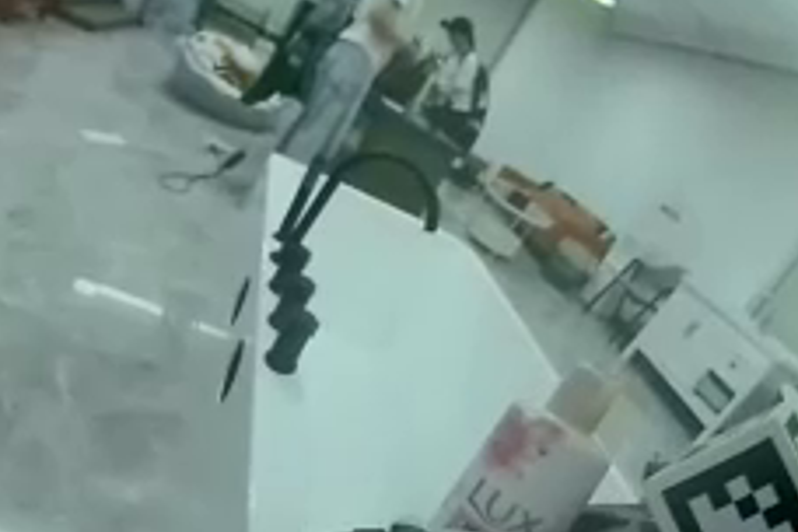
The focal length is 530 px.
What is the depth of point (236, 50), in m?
3.665
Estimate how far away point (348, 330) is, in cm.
89.9
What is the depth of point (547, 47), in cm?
560.2
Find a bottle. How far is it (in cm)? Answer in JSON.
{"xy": [537, 470], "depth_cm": 26.3}
